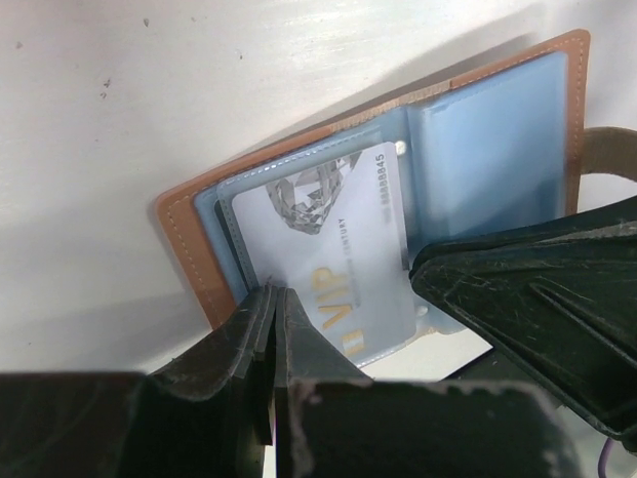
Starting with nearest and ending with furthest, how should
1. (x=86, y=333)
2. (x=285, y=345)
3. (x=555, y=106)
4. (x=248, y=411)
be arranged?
(x=248, y=411) < (x=285, y=345) < (x=86, y=333) < (x=555, y=106)

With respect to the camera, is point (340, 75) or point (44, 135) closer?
point (44, 135)

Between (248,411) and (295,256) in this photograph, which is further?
(295,256)

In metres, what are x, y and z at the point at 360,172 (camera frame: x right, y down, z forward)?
(0.013, -0.022, 0.148)

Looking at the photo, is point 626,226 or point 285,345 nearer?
point 285,345

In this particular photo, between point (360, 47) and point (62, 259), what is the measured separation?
0.107 m

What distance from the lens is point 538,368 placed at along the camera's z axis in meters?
0.150

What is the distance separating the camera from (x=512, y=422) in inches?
1.25

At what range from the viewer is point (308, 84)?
134mm

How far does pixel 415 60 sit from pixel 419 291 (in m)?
0.080

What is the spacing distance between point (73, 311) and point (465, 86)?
143 millimetres

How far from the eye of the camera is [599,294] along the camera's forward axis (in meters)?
0.139

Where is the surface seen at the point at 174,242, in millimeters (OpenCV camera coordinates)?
(-42, 1, 128)

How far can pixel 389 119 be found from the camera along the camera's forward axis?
0.149 meters

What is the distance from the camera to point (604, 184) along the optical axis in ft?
0.838

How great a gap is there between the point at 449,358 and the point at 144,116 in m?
0.211

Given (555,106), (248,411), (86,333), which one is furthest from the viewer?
(555,106)

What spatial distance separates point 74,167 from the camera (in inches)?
4.20

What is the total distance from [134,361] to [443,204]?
0.118 m

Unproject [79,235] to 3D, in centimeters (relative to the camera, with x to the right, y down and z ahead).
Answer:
(-6.4, -0.1, 11.4)

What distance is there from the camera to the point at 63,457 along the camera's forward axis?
0.093 ft

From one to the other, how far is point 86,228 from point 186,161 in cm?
3.2

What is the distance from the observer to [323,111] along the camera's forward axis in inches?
5.54
